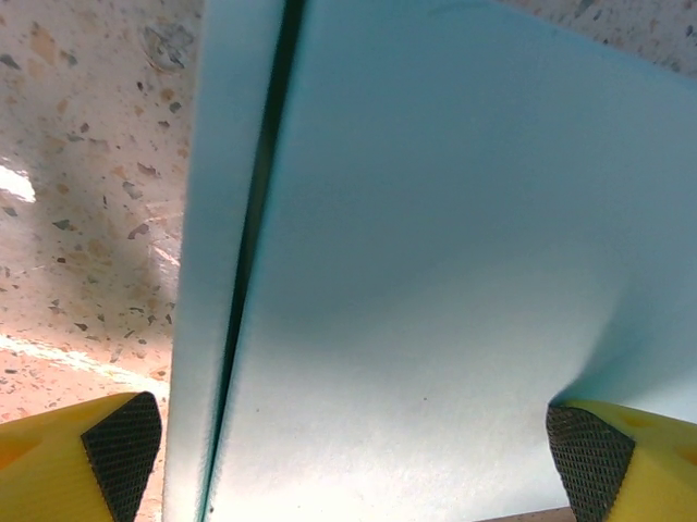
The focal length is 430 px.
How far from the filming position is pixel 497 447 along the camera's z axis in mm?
94

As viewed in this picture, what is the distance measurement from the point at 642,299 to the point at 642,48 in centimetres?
5.8

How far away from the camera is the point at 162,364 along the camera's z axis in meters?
0.109

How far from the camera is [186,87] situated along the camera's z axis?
0.076 meters

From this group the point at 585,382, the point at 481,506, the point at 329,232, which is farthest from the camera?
the point at 481,506

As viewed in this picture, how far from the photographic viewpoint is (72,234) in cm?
8.5

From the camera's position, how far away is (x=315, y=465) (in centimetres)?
8.8

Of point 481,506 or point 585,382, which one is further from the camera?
point 481,506

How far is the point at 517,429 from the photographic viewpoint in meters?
0.090

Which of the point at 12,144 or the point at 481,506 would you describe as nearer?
the point at 12,144

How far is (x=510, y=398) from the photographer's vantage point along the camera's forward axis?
84 mm

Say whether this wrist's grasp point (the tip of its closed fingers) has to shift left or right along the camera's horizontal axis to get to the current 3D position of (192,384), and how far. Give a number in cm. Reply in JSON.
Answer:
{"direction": "left", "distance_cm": 2.8}

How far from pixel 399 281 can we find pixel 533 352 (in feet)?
0.104

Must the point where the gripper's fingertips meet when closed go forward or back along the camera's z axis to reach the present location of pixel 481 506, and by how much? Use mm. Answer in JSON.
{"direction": "forward", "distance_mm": 21}

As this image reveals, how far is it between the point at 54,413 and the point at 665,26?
5.75 inches

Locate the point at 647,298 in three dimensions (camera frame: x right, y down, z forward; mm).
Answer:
(52, 7, 73)

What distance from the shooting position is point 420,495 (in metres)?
0.104

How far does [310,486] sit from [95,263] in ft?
0.221

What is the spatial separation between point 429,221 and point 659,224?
36mm

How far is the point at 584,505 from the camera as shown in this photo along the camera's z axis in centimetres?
8.1

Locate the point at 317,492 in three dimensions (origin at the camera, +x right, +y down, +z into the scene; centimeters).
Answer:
(-0.7, 5.2, 9.4)

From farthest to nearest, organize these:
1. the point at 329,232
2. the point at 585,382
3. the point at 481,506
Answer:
the point at 481,506, the point at 585,382, the point at 329,232

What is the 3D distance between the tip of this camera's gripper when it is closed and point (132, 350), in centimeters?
5.7

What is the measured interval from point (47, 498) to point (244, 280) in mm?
42

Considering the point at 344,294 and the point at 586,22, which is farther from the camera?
the point at 586,22

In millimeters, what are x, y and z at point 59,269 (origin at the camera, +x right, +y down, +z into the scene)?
(-61, 2, 89)

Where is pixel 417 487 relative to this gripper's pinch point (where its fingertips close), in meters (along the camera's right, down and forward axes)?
(0.015, 0.020, 0.008)
